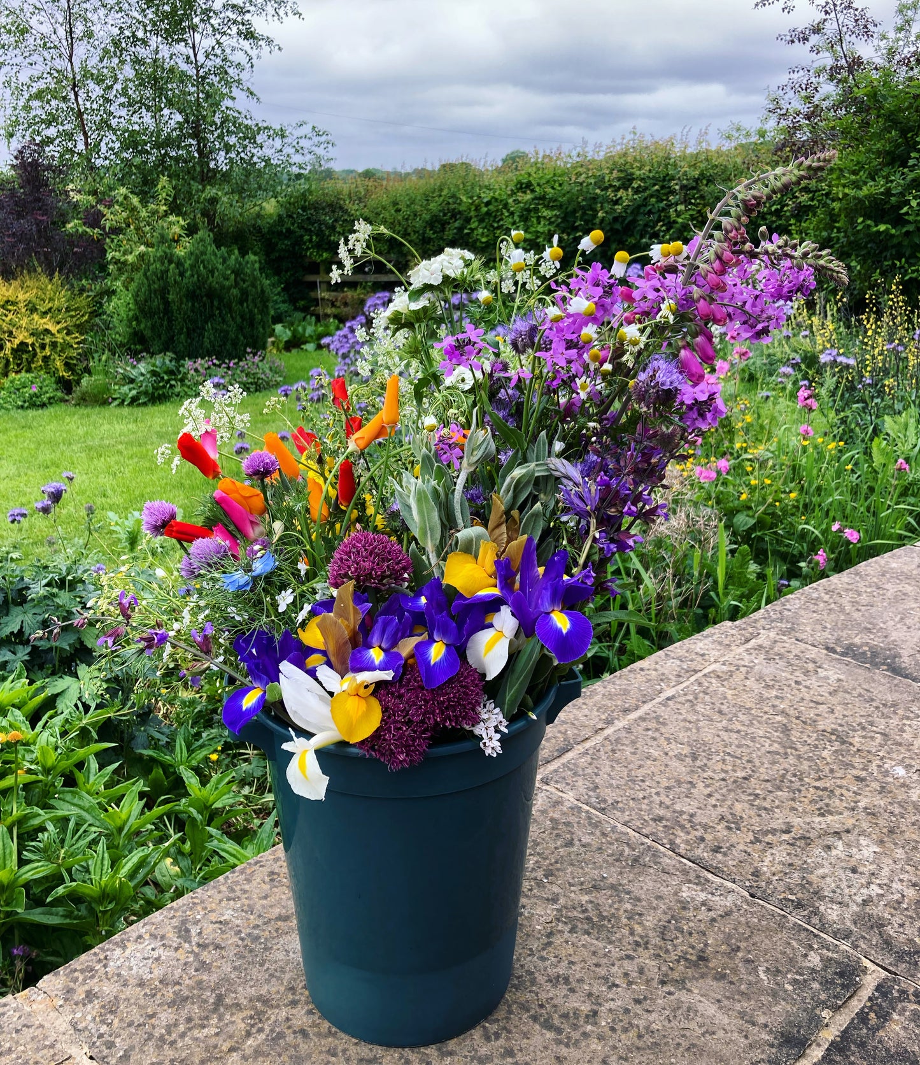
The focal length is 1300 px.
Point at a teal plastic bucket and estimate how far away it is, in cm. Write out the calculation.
Location: (410, 878)
Edges: (372, 1041), (442, 743)
Size in pixels = sqrt((442 - 372)^2 + (1041 - 743)^2) = 306 px
Physical size ≈ 27.0 cm
Depth = focal length * physical size / size in pixels = 1300 * 27.0 / 306 = 114.7 cm
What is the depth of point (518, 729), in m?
1.101
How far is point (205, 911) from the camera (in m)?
1.375
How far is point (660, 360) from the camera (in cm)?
121.3
